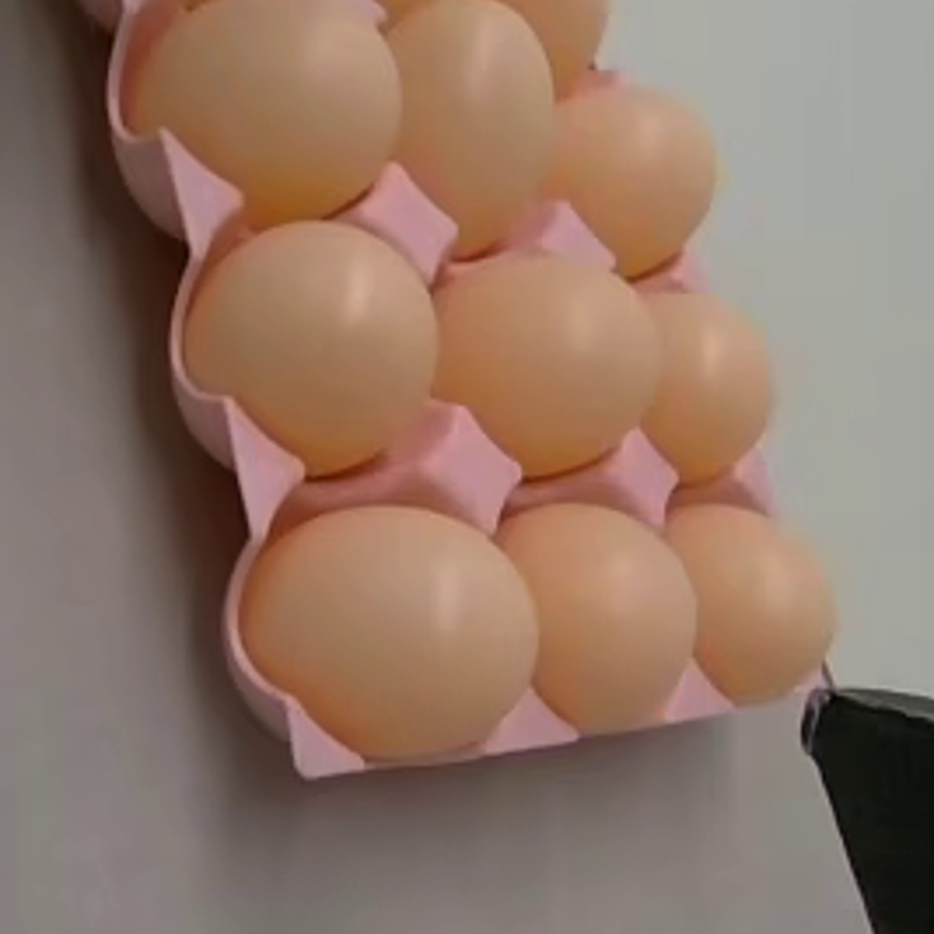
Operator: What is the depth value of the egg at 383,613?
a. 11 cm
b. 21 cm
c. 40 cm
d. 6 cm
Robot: b.
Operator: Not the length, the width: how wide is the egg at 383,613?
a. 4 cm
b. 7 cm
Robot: a.
